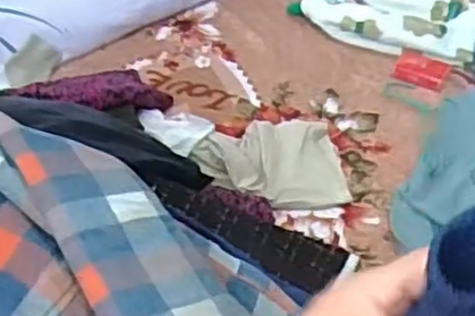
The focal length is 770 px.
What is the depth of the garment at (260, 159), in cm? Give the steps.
Endpoints: (191, 158), (336, 151)
True size ≈ 21.1 cm
Size in pixels = √((336 − 191)² + (158 − 151)²) = 145 px
Depth = focal length × true size / size in pixels = 770 × 21.1 / 145 = 112.0 cm
